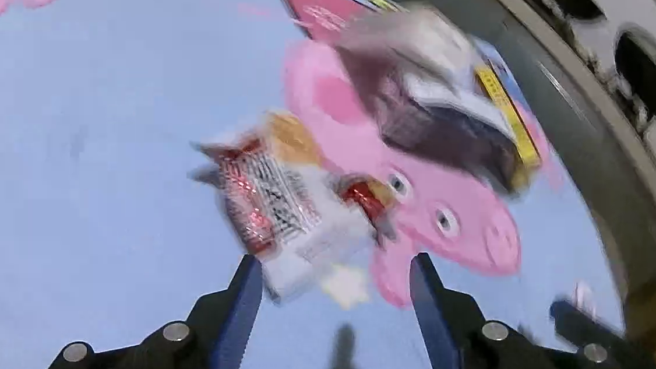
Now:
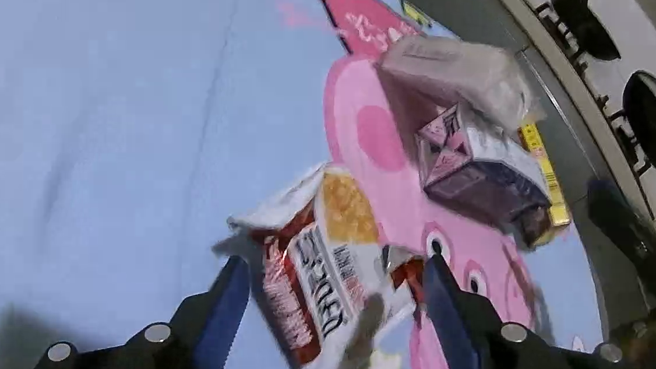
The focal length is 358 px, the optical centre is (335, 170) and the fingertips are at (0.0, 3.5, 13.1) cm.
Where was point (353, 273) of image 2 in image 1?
[306, 192]
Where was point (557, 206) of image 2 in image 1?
[524, 145]
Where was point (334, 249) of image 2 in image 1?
[286, 172]
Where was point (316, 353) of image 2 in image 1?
[275, 254]
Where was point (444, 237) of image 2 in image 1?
[406, 178]
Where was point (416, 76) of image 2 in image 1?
[364, 46]
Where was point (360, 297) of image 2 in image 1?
[314, 212]
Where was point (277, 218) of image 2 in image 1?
[230, 140]
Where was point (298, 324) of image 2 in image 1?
[252, 224]
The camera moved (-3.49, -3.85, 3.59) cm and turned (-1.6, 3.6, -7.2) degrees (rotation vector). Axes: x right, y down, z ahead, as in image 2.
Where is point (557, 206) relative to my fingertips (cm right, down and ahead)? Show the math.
Match in image 1: (524, 145)
Lens distortion: too large to triangulate
Estimated depth ≈ 25.9 cm
Right of the camera ≈ 18.8 cm
Down from the camera ≈ 3.0 cm
From the fingertips = (right, down, depth) − fingertips = (18.8, 3.0, 25.9) − (0.0, 3.5, 13.1) = (18.8, -0.5, 12.8) cm
Would closing now pinch that exact spot? no
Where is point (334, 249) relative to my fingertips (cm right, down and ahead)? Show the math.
Match in image 1: (286, 172)
Lens distortion: small
With the camera's turn undone = (286, 172) rotated by (1.6, -3.6, 7.2) degrees = (264, 154)
Shift in y = 154 − 249 = -95 px
Pixels from centre = 154 − 170 = -16 px
Depth = (focal length × move down − pixels from centre × move ahead) / shift = (358 × (-3.85) − (-16) × 3.59) / (-95) = (-1378.3 − (-57.44)) / (-95) = -1320.86 / (-95) = 13.9 cm
Right of the camera = (x − centre x) × depth / focal length = (334 − 335) × 13.9 / 358 = 0.0 cm
Down from the camera = (y − centre y) × depth / focal length = (249 − 170) × 13.9 / 358 = 3.1 cm
From the fingertips = (right, down, depth) − fingertips = (0.0, 3.1, 13.9) − (0.0, 3.5, 13.1) = (0.0, -0.4, 0.8) cm
Would closing now pinch that exact spot? maybe
